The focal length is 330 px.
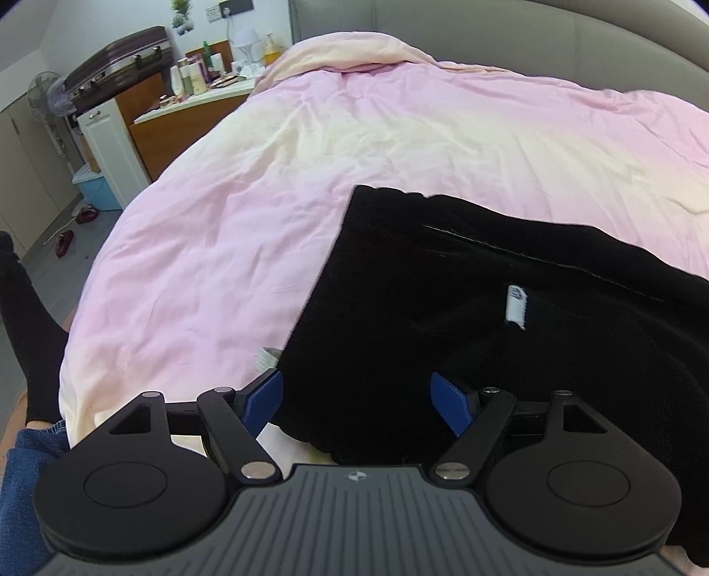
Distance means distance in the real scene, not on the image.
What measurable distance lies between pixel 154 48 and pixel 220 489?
1.684m

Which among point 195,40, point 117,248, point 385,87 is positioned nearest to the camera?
point 117,248

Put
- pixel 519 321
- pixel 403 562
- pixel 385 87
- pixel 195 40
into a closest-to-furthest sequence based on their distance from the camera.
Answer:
pixel 403 562
pixel 519 321
pixel 385 87
pixel 195 40

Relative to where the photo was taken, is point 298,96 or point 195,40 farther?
point 195,40

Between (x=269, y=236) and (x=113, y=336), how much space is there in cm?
17.5

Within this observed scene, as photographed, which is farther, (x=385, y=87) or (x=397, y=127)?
(x=385, y=87)

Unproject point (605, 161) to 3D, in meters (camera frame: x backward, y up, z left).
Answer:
(-0.352, 0.193, -0.368)

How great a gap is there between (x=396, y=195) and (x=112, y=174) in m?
1.668

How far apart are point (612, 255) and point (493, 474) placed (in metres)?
0.246

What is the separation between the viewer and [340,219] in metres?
0.313

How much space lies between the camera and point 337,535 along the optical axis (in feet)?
0.140

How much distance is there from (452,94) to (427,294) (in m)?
0.496

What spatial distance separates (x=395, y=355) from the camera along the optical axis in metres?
0.173

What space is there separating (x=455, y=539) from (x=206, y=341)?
23.7cm

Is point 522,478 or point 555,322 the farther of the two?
point 555,322

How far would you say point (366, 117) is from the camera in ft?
1.501

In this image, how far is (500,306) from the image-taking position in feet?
0.615

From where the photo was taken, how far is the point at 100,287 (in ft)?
0.811

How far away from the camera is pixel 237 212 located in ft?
1.089

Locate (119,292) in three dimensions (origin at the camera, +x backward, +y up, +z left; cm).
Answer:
(-24.9, -0.1, 22.2)

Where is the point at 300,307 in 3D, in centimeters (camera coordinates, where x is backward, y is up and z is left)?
(-25.2, -1.2, 4.4)

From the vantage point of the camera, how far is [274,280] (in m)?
0.271

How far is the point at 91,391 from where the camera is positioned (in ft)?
0.612
